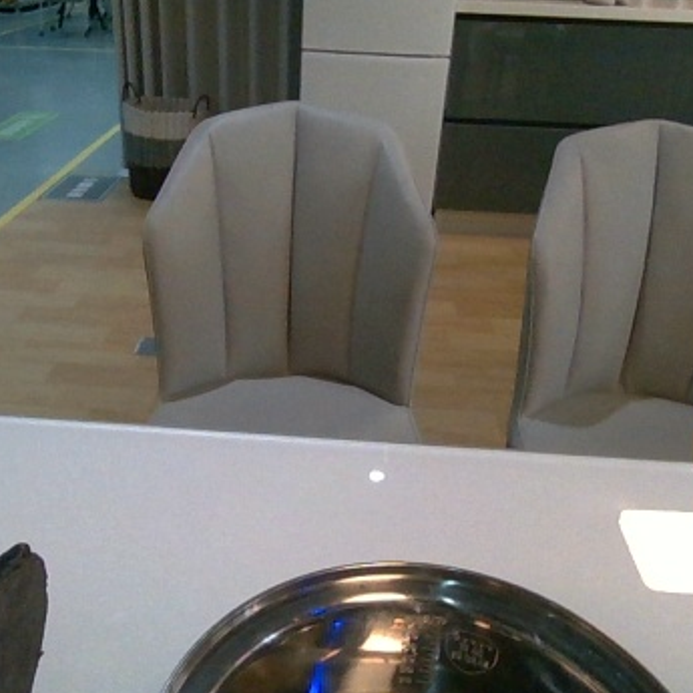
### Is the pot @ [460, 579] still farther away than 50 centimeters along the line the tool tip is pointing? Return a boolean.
False

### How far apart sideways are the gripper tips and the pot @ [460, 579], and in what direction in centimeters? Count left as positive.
-7.7

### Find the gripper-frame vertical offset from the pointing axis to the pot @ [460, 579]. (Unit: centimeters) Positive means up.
-21.7

